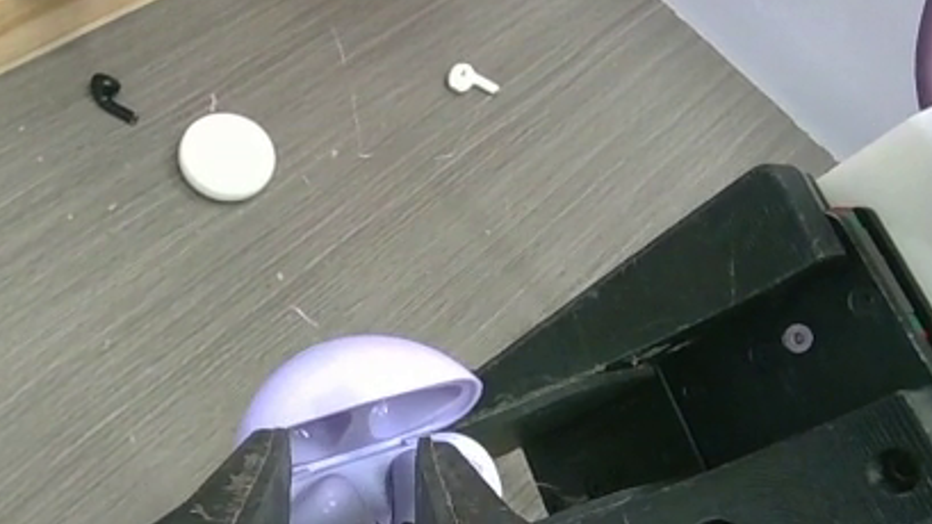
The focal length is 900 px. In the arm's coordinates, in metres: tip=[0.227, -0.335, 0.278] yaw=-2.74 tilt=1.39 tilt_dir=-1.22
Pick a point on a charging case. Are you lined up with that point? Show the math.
Charging case: pixel (356, 397)
Spot straight below the gripper: (336, 468)
Error right in the image ≈ 0.000 m
Error up in the image ≈ 0.008 m
Image right, in the arm's axes = (cos(yaw), sin(yaw)) = (cos(-2.74), sin(-2.74)) = (-0.920, -0.391)
Image up, in the arm's axes = (-sin(yaw), cos(yaw)) = (0.391, -0.920)
Move = error right * image right + error up * image up = 0.000 * (-0.920, -0.391) + 0.008 * (0.391, -0.920) = (0.003, -0.007) m
New position = tip + move = (0.227, -0.335) + (0.003, -0.007) = (0.230, -0.342) m
Distance to move = sqrt(0.003^2 + (-0.007)^2) = 0.008 m
Lined up (within 0.02 m)? 0.008 < 0.02, so yes
